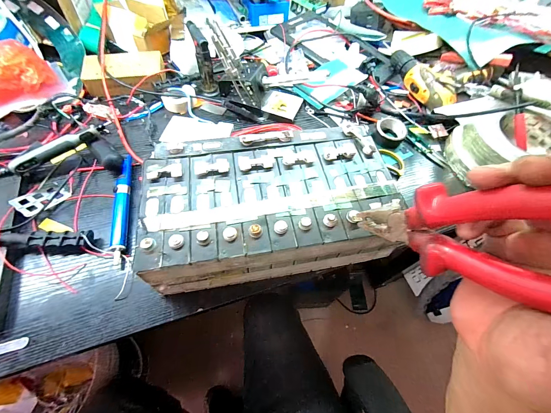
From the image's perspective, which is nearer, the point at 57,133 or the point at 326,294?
the point at 57,133

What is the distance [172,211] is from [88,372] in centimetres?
62.2

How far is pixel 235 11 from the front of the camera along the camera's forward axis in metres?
0.631

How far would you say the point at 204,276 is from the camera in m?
0.296

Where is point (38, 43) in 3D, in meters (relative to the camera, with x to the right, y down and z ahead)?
(-0.523, -0.360, 0.562)

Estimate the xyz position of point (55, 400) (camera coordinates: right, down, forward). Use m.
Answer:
(-0.504, 0.444, 0.584)

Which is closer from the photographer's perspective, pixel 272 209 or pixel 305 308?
pixel 272 209

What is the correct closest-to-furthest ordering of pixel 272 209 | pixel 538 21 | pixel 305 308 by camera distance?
pixel 272 209 < pixel 538 21 < pixel 305 308

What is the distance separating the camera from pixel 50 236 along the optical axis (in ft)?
1.137

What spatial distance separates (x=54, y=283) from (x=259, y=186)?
30.3 cm

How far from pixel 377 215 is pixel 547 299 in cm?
12.6

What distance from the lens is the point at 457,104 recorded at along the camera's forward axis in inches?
19.96

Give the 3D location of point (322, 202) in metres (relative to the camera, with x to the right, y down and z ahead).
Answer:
(0.057, -0.005, 0.306)

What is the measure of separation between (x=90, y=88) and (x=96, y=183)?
22.6 centimetres

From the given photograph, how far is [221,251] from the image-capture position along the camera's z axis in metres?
0.268

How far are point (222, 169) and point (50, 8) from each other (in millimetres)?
559

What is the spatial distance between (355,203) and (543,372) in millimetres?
205

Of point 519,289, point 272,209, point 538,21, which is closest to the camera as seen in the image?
point 519,289

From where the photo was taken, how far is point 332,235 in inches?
11.16

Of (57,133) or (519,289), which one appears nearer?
(519,289)

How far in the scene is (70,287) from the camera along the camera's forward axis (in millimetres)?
336

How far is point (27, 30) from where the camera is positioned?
1.770 feet

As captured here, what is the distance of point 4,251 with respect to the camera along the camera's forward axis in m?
0.334
